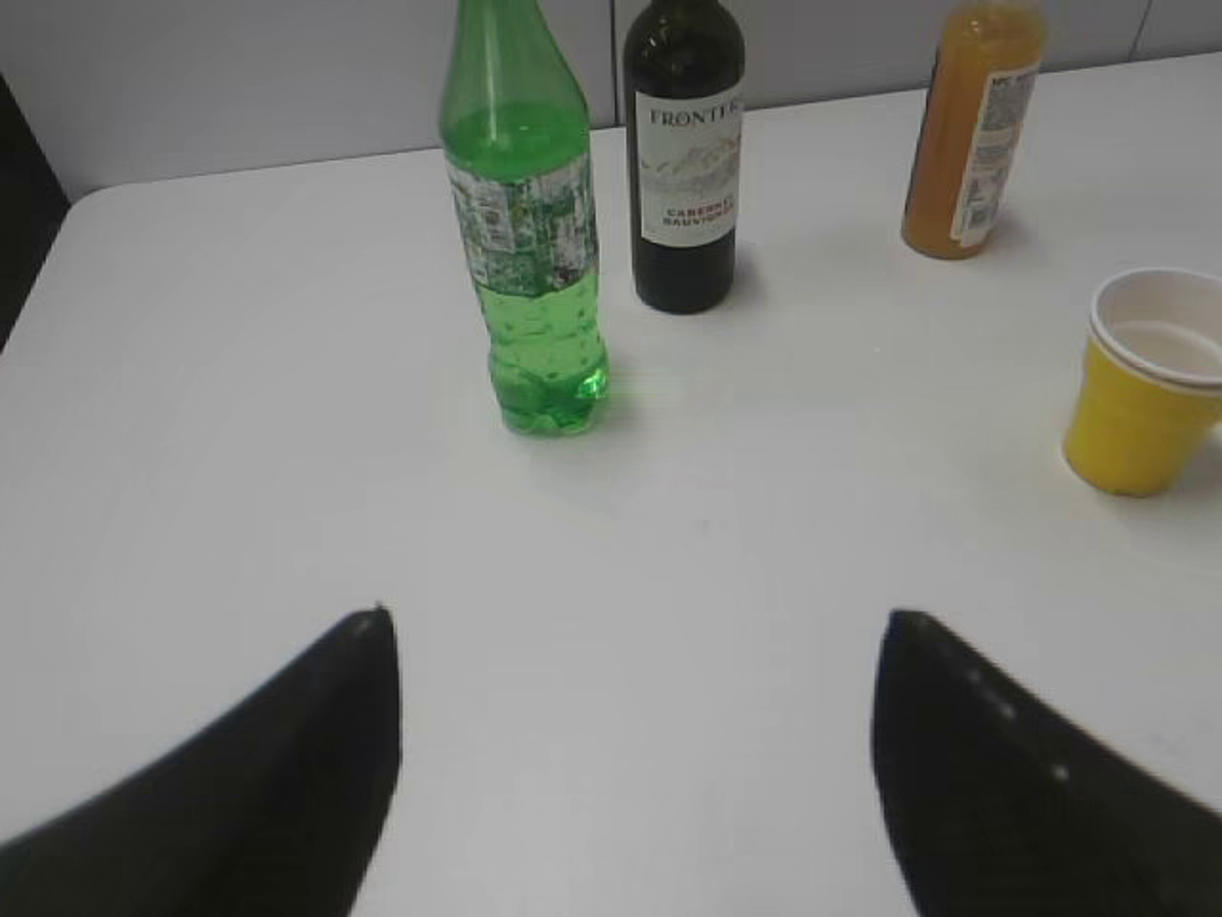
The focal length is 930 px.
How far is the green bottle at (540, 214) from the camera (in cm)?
39.6
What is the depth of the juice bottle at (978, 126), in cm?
51.4
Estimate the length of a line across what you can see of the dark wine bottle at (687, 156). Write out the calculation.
Actual size ≈ 5.7 cm
Endpoints: (629, 156), (737, 156)
Size in the image = 737 − 629 = 108 px
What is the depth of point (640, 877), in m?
0.343
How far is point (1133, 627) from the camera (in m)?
0.410
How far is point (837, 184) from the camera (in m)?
0.662
